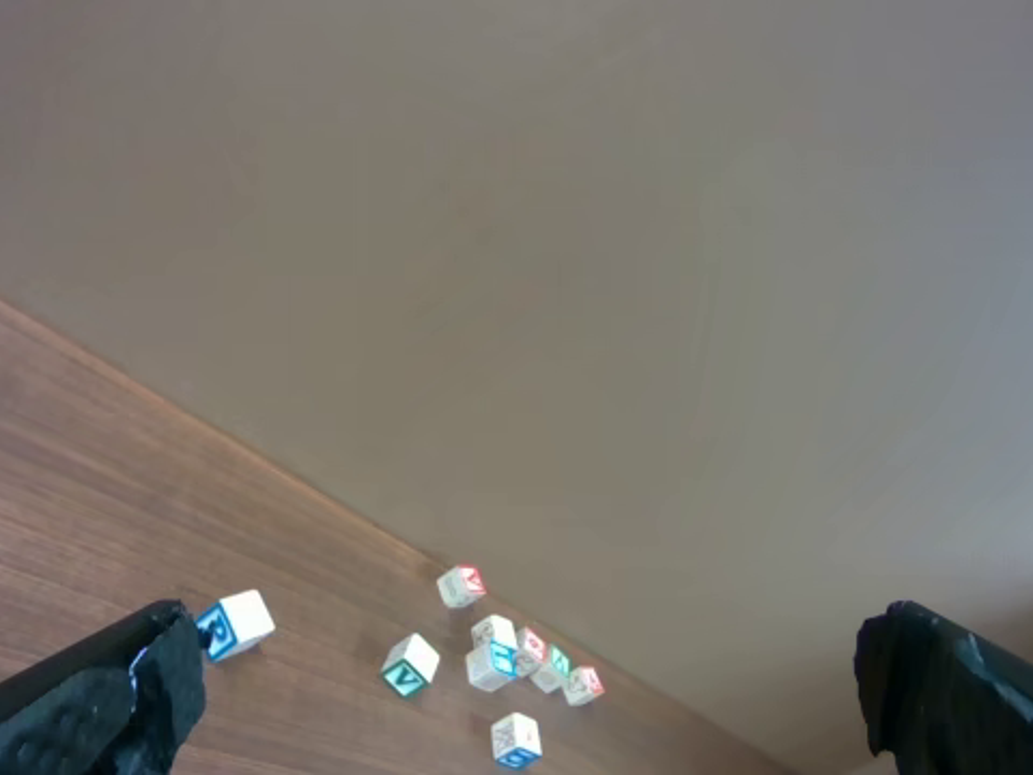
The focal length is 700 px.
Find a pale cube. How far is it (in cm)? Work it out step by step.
Position in the image: (237, 625)
Edges: (222, 602), (245, 648)
Size in pixels = sqrt((245 - 222)^2 + (648 - 602)^2) = 51 px
True size: about 3.2 cm
Depth = focal length * true size / size in pixels = 700 * 3.2 / 51 = 43.9 cm
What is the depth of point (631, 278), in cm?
52.9
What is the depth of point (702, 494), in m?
0.688
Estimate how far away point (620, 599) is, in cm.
77.5
